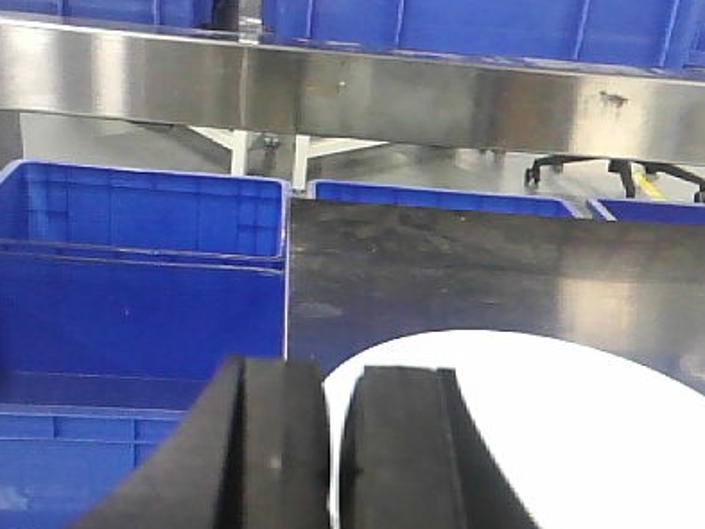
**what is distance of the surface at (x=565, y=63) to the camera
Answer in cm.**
Maybe 65.6 cm.

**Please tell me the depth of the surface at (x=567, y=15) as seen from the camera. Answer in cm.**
65.6 cm, roughly.

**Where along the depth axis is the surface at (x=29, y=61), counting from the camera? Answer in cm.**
Its depth is about 57.2 cm.

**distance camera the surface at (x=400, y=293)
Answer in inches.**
That's 20.0 in.

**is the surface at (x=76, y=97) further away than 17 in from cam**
Yes

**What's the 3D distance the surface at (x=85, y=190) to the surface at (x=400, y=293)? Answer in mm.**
Best guess: 981 mm.

